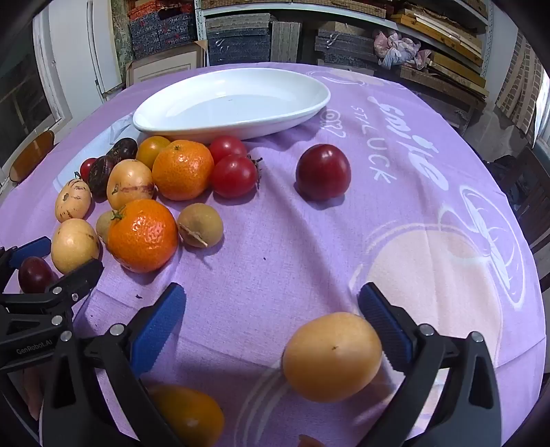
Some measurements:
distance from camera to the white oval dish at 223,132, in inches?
6.4
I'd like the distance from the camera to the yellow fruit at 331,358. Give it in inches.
2.7
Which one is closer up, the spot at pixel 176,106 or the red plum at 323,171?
red plum at 323,171
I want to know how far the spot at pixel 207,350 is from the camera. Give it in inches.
3.7
